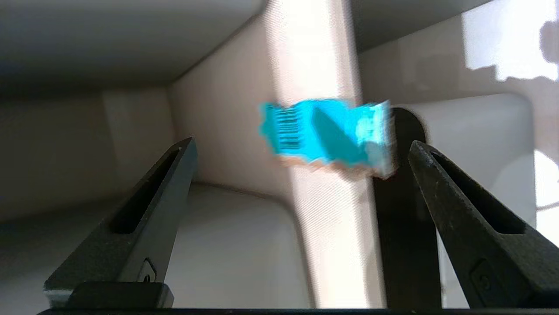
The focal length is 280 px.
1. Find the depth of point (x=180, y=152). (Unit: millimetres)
Roughly 110 millimetres
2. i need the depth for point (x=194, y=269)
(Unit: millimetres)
Roughly 214 millimetres
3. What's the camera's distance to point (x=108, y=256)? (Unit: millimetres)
Roughly 68 millimetres
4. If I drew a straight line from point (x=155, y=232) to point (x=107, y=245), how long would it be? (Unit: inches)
Roughly 0.5 inches
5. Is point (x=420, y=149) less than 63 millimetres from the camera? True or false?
False
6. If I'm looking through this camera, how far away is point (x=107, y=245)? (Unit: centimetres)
Roughly 7.0 centimetres
